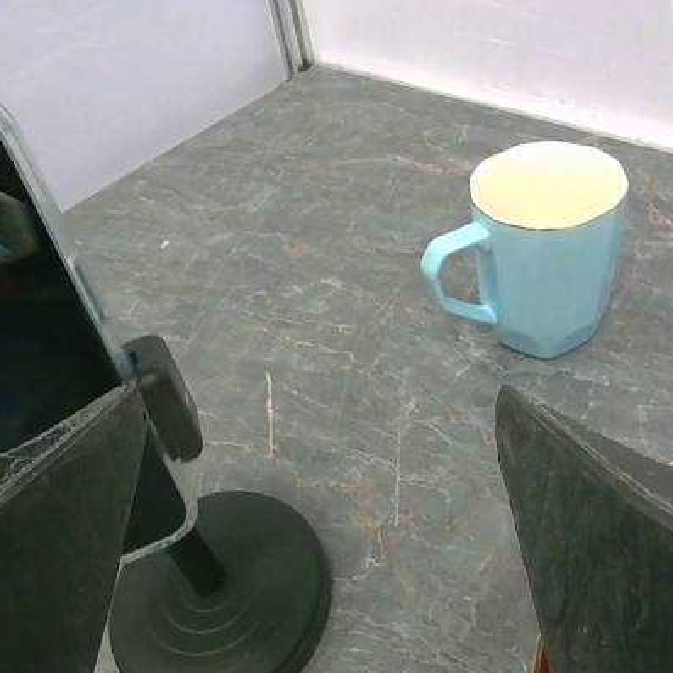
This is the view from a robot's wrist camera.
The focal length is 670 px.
deeper object, the light blue mug located at (548, 199) vs the black round-base pole stand located at (221, 614): the light blue mug
width across the light blue mug located at (548, 199): 9.1 cm
